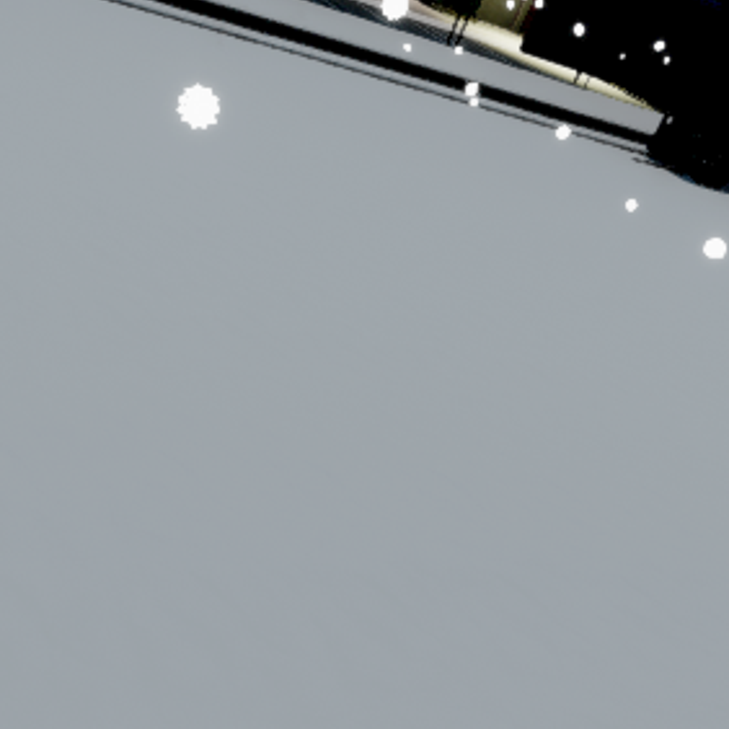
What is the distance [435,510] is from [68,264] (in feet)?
7.35

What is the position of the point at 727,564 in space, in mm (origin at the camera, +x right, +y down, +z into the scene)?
(1701, 968, 4113)

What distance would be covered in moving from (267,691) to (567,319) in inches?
173

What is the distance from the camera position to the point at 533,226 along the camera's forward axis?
813 cm

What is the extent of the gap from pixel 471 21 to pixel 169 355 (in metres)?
21.9

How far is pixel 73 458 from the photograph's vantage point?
9.68 feet

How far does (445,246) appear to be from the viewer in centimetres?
664

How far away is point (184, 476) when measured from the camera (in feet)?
10.2

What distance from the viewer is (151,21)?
32.4ft

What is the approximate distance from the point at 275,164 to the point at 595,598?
182 inches

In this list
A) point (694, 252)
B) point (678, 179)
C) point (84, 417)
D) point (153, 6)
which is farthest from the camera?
point (678, 179)

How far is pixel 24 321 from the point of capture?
3587mm

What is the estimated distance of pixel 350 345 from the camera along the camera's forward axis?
459cm

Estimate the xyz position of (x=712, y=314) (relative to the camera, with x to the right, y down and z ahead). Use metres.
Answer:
(3.01, -0.42, 7.73)

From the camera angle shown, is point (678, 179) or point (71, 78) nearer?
point (71, 78)

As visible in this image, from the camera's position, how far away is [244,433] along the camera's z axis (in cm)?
350

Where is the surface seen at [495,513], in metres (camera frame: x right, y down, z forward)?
(0.55, 0.66, 3.70)

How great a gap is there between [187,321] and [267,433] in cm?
89

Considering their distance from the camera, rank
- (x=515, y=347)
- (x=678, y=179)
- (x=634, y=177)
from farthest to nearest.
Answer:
(x=678, y=179)
(x=634, y=177)
(x=515, y=347)

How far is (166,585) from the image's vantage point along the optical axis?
103 inches

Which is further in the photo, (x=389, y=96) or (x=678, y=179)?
(x=678, y=179)

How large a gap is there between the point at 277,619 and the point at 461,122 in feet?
31.5

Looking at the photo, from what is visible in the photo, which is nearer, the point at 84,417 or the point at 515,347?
the point at 84,417
